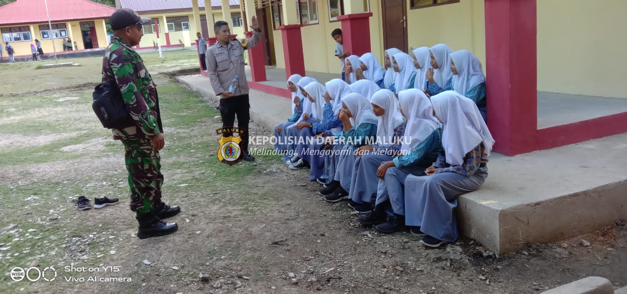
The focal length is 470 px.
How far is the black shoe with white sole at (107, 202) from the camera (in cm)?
468.0
